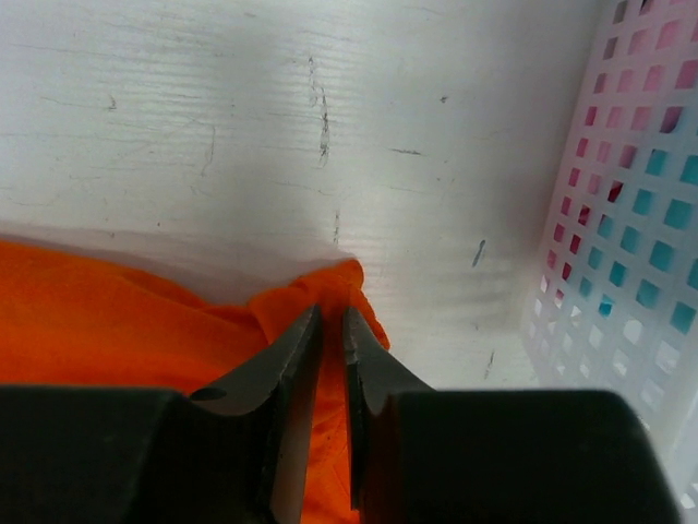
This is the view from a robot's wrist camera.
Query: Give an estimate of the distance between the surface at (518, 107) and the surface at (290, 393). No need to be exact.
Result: They're about 14 centimetres apart.
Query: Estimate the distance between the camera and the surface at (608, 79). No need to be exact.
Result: It's about 14 centimetres away.
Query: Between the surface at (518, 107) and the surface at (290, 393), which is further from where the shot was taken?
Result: The surface at (518, 107) is further.
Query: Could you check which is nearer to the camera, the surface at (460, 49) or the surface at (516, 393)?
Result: The surface at (516, 393), I think.
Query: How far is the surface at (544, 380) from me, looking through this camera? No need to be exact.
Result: Looks like 16 centimetres.
